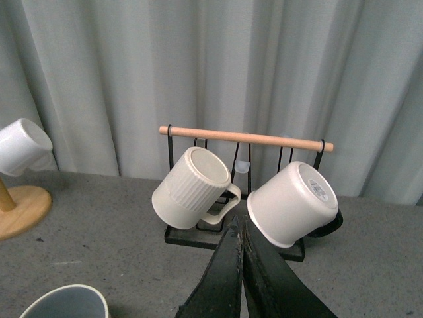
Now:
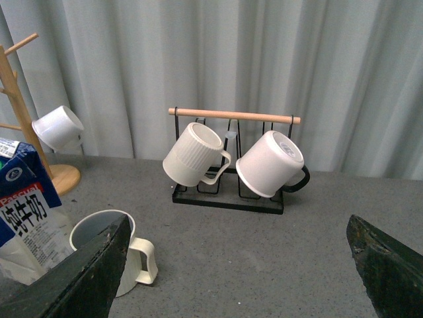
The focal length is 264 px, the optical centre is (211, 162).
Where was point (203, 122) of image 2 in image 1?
[205, 144]
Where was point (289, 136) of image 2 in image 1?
[317, 167]
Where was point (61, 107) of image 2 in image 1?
[19, 121]
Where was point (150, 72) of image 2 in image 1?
[137, 74]
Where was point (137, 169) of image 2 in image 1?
[122, 192]
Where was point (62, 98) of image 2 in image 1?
[25, 103]
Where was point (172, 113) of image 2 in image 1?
[165, 133]
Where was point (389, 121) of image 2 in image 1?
out of view
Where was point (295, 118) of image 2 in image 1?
[326, 145]
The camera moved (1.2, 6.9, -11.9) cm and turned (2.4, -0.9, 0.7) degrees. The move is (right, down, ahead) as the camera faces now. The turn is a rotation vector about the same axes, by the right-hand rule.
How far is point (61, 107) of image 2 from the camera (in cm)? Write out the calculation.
In image 1: (19, 121)
Lens distortion: small
Corrected for the turn = (19, 121) rotated by (-2.4, 0.9, -0.7) degrees = (26, 135)
Parallax in x = 26 - 61 = -35 px
Pixels from centre = 26 - 211 = -185 px
Depth = (focal length * move right - pixels from centre * move ahead) / parallax = (264 * 1.2 - (-185) * (-11.9)) / (-35) = (316.8 - 2201.5) / (-35) = -1884.7 / (-35) = 53.8 cm
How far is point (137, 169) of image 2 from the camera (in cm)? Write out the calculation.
In image 1: (122, 192)
Lens distortion: small
Corrected for the turn = (122, 192) rotated by (-2.4, 0.9, -0.7) degrees = (127, 204)
Parallax in y = 204 - 169 = 35 px
Pixels from centre = 204 - 162 = 42 px
Depth = (focal length * move down - pixels from centre * move ahead) / parallax = (264 * 6.9 - 42 * (-11.9)) / 35 = (1821.6 - (-499.8)) / 35 = 2321.4 / 35 = 66.3 cm
